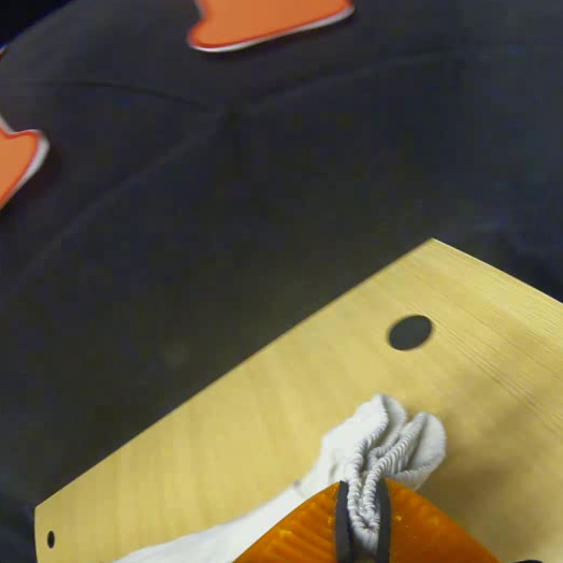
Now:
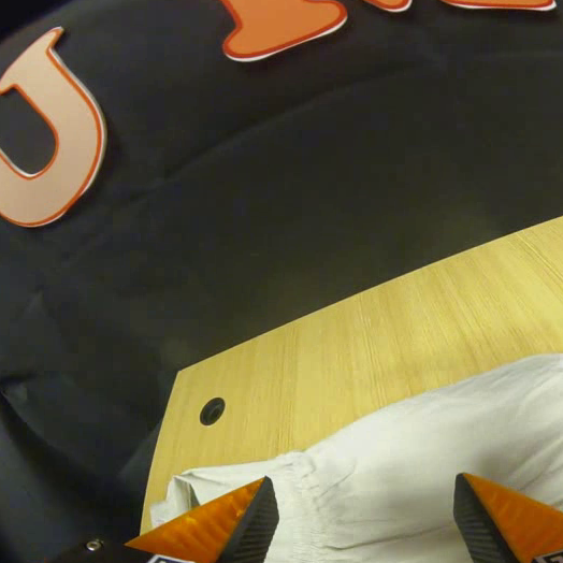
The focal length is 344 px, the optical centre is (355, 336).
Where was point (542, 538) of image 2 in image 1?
on the gripper
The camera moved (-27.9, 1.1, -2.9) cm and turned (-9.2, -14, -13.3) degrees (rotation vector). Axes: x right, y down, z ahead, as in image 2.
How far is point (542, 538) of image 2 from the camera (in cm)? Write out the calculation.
Same point in image 1: it moves with the camera, so can't triangulate
Depth by eye ≈ 7.9 cm
